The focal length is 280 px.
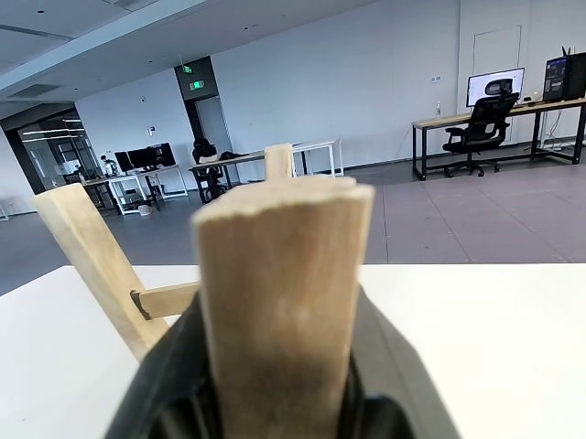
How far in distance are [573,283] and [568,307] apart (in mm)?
46

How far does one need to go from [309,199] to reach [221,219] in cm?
1.7

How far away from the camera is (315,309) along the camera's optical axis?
0.056 meters

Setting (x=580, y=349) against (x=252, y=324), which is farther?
(x=580, y=349)

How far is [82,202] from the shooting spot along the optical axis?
7.15 inches

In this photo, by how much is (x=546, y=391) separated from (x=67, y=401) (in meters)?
0.451

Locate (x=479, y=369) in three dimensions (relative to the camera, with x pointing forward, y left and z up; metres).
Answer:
(0.245, -0.166, -0.115)

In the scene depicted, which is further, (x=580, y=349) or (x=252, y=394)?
(x=580, y=349)

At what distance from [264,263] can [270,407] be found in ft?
0.111

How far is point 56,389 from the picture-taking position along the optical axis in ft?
1.021

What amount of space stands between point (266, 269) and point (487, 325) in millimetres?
318

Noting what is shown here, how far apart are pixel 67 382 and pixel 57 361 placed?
5.7 cm

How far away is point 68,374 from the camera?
0.329 meters

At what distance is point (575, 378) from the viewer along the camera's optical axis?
0.217 metres

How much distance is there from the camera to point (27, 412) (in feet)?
0.942

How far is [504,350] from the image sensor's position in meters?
0.255

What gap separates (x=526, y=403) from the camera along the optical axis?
21.3 centimetres

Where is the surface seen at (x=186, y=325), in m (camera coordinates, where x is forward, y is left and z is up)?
(0.068, 0.026, -0.021)

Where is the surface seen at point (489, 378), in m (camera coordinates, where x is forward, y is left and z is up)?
(0.237, -0.169, -0.118)

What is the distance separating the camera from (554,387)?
21.7cm
